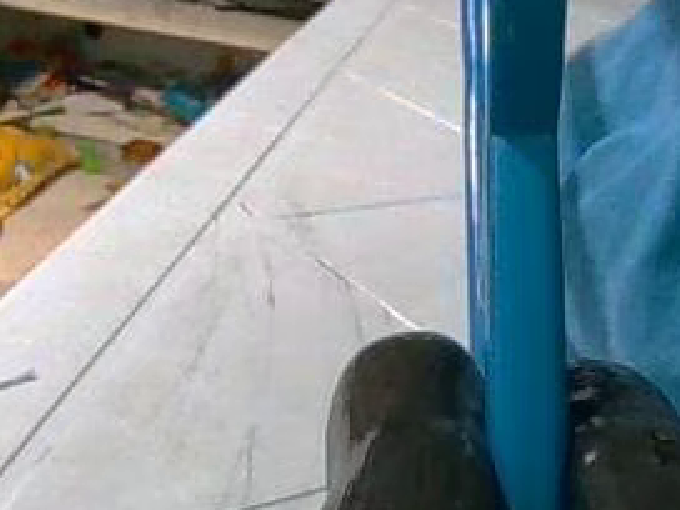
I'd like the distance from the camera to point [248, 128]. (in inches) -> 13.9in.
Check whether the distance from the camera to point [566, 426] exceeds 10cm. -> No.
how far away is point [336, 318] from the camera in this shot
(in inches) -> 9.6in.
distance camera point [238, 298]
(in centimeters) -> 24.7cm.
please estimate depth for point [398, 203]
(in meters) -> 0.312m.
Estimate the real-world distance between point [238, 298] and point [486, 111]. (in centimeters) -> 16.6cm.
